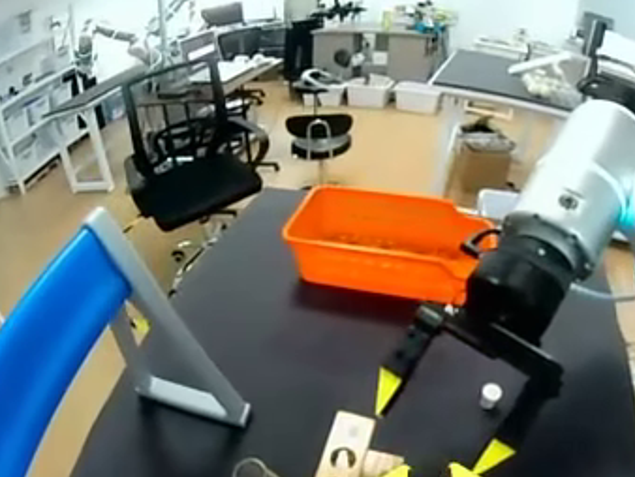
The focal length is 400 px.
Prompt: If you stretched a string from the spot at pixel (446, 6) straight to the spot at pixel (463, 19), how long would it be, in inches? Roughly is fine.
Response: 11in

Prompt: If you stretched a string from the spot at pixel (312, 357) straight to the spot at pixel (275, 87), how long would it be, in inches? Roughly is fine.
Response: 177in

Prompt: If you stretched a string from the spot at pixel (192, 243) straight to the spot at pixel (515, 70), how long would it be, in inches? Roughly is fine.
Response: 76in

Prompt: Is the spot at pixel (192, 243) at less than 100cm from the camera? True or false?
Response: false

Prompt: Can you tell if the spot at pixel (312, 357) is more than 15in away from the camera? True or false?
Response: true

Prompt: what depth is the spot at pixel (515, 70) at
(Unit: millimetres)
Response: 1877mm

